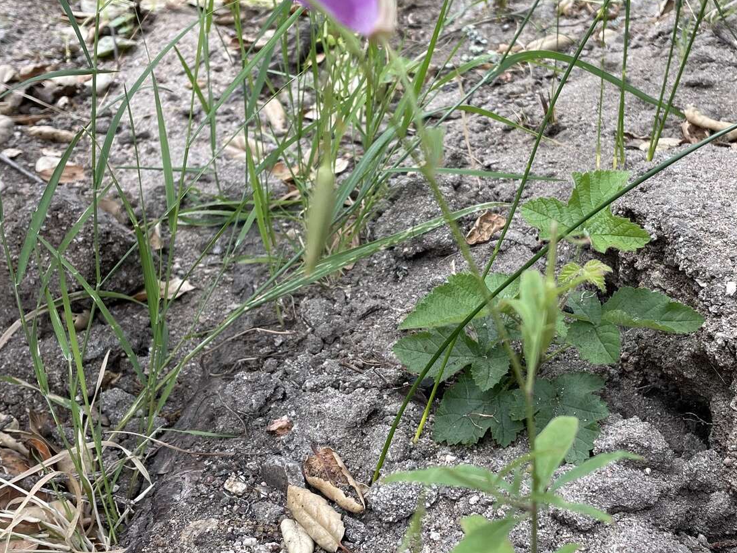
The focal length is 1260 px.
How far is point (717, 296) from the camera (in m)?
0.354
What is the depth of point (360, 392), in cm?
38.8
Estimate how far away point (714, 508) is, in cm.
33.9
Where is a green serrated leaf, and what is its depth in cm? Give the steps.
Pixel: (452, 302)
Edges: (399, 326), (506, 277)
Span in the image = sqrt((506 - 399)**2 + (326 - 277)**2) = 118 px
Physical span ~ 3.2 cm
Depth = focal length * physical span / span in the image = 1260 * 3.2 / 118 = 34.2 cm
